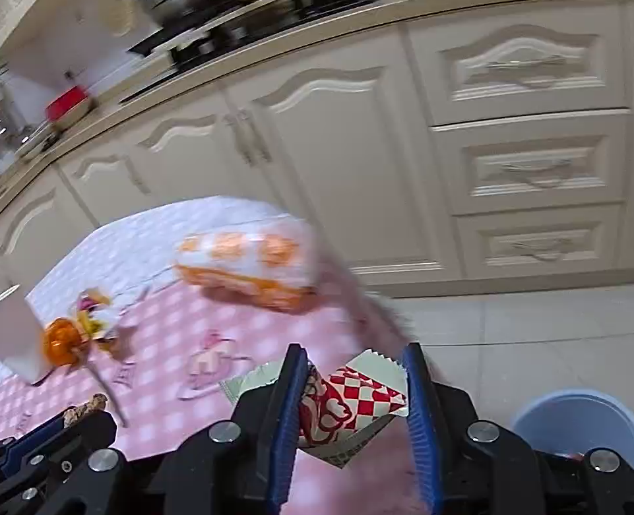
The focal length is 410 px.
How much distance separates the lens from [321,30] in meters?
0.666

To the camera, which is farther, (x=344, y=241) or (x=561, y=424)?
(x=344, y=241)

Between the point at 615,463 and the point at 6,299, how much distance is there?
40.9cm

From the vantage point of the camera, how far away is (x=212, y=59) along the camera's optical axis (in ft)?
2.697

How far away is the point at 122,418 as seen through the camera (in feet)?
0.800

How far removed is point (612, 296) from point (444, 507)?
3.620ft

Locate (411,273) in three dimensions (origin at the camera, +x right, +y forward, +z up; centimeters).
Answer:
(25.0, 106.3, -4.2)

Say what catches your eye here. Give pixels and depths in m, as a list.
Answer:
- red-and-white checked wrapper (352, 409): 0.120 m
- blue bin (583, 428): 0.564 m

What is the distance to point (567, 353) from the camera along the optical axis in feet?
2.722

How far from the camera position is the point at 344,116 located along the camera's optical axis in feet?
2.586

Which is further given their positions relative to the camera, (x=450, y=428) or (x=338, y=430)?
(x=338, y=430)

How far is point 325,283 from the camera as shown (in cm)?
26.5

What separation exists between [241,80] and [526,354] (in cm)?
91.1

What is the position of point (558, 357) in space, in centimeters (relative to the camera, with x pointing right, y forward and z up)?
(57.5, 83.4, -24.5)

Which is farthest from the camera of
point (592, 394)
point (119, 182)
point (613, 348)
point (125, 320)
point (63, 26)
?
point (63, 26)

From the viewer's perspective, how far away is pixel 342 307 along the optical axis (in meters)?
0.248

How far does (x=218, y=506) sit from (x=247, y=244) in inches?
7.99

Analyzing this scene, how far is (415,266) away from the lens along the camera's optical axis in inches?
40.97
